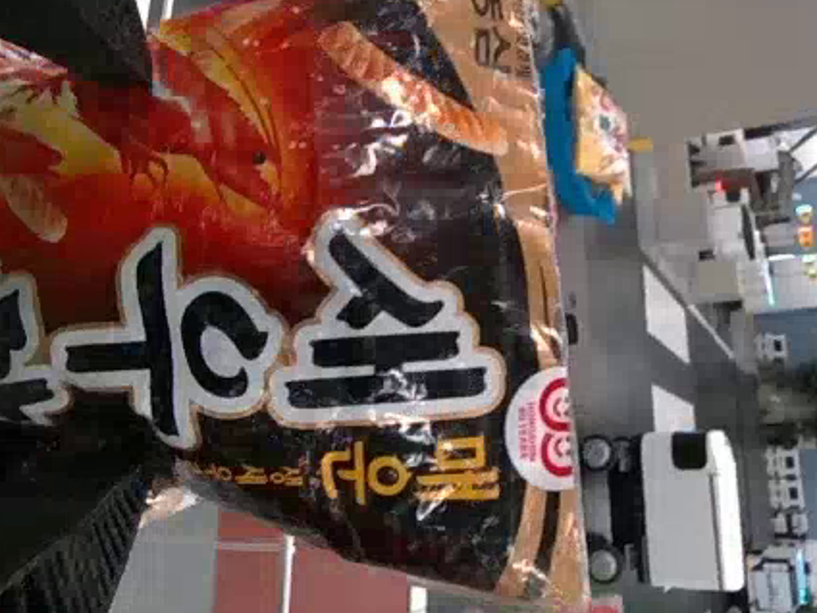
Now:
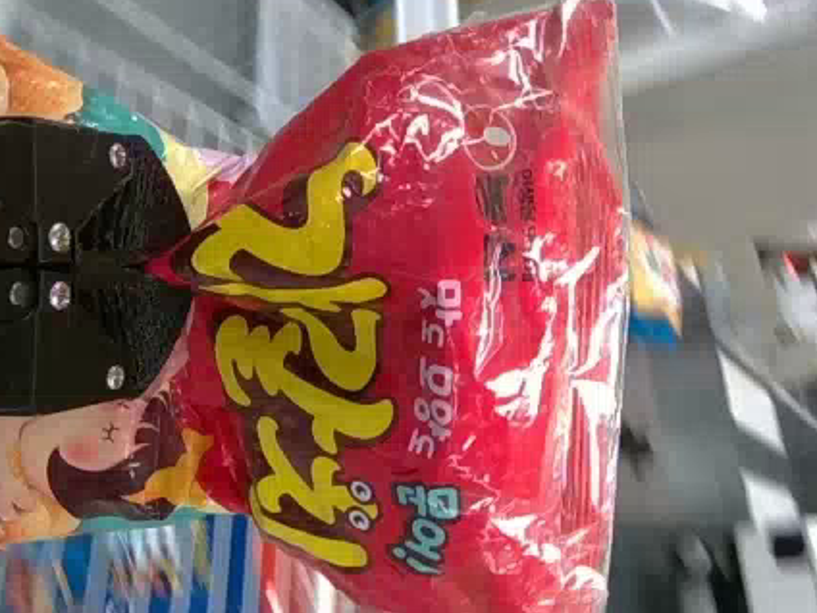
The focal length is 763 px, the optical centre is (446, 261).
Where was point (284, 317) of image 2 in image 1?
moved
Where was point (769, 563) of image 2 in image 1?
[668, 469]
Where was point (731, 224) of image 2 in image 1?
[685, 109]
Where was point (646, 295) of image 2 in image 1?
[594, 162]
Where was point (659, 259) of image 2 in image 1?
[613, 122]
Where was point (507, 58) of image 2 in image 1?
moved
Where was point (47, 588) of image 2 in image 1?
out of view
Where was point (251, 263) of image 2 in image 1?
moved
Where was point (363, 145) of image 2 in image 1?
moved
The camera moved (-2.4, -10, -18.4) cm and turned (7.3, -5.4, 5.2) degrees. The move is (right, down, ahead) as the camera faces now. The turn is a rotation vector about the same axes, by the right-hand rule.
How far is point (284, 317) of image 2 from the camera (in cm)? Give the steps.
In image 1: it moved, so can't triangulate
Estimated depth ≈ 17.1 cm
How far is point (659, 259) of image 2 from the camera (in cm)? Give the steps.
In image 1: (613, 122)
Lens distortion: small
With the camera's turn undone = (613, 122) rotated by (-7.3, 5.4, -5.2) degrees = (678, 201)
Shift in y = 201 − 259 = -58 px
Pixels from centre = 201 − 261 = -60 px
Depth = (focal length × move down − pixels from centre × move ahead) ÷ shift = (763 × (-10) − (-60) × (-18.4)) ÷ (-58) = (-7630 − 1104) ÷ (-58) = -8734 ÷ (-58) = 150.6 cm
